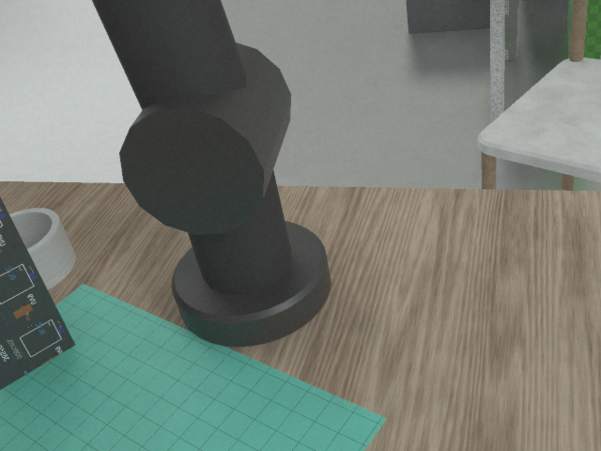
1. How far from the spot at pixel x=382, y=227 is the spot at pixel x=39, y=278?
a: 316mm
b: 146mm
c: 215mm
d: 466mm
a: 316mm
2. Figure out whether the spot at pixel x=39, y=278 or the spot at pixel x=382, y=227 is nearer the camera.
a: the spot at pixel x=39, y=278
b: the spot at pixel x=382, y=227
a: the spot at pixel x=39, y=278
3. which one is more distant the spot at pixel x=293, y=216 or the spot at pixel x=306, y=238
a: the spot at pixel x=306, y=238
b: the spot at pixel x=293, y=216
b: the spot at pixel x=293, y=216
